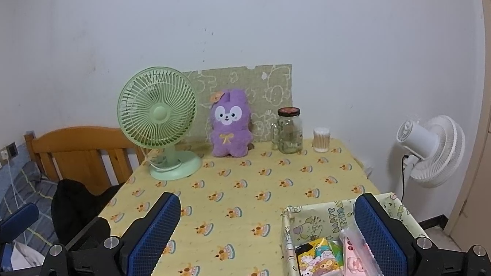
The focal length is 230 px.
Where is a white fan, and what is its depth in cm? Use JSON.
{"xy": [436, 143], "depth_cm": 64.7}
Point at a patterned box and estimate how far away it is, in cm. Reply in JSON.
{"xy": [304, 224], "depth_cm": 33.3}
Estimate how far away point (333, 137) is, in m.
0.837
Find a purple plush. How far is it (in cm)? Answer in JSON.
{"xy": [231, 137], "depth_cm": 70.1}
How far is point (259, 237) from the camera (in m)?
0.392
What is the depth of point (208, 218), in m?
0.447
